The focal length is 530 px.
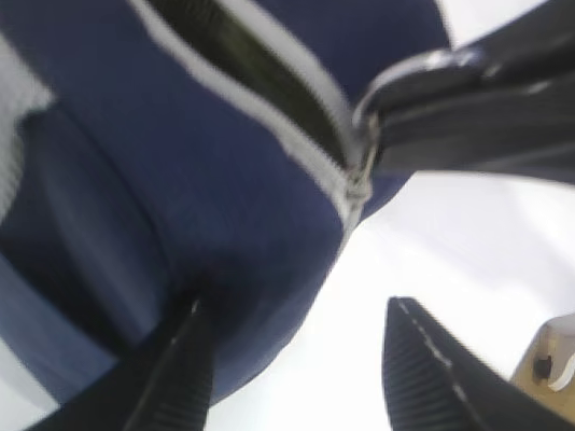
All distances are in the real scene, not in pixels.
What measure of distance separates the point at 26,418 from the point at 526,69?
0.895 ft

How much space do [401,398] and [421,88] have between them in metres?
0.069

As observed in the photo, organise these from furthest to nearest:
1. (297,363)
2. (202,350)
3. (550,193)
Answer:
(550,193), (297,363), (202,350)

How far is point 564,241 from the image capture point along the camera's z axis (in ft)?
1.581

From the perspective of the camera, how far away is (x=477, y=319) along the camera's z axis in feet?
1.343

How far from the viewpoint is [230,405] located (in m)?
0.310

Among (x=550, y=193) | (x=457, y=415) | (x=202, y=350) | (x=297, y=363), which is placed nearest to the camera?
(x=457, y=415)

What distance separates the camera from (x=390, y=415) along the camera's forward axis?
4.53 inches

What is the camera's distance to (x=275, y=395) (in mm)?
322

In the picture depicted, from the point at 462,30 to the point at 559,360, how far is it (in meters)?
1.500

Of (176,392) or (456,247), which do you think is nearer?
(176,392)

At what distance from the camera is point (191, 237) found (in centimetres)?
11.5

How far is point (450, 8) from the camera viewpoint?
538 mm

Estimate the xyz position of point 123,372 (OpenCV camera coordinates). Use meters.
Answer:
(-0.026, 0.025, 0.086)

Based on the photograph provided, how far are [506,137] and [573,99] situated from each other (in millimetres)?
16

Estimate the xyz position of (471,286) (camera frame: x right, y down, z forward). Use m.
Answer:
(0.144, 0.055, 0.418)

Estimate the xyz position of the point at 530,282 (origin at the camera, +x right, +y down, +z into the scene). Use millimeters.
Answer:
(202, 56, 446)

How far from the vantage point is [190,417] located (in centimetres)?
10.1

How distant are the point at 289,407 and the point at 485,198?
10.00 inches

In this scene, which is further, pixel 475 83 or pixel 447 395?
pixel 475 83

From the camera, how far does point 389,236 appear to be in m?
0.403

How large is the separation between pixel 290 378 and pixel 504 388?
259mm

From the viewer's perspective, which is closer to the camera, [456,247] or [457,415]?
[457,415]
